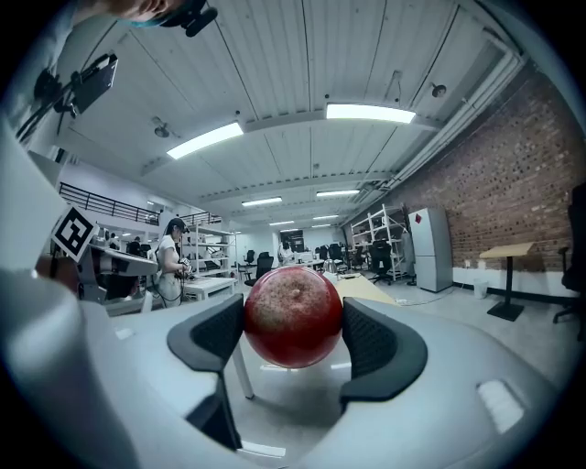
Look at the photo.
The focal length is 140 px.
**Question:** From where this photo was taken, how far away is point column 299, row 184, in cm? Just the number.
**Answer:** 336.7

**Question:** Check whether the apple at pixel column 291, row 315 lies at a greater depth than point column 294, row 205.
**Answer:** no

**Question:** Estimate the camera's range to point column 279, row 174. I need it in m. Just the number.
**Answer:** 3.103

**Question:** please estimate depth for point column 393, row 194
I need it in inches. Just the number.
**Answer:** 135.6

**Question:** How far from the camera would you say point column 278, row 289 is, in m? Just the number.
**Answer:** 0.080

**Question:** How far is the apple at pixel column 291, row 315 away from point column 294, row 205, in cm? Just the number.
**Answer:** 489.4

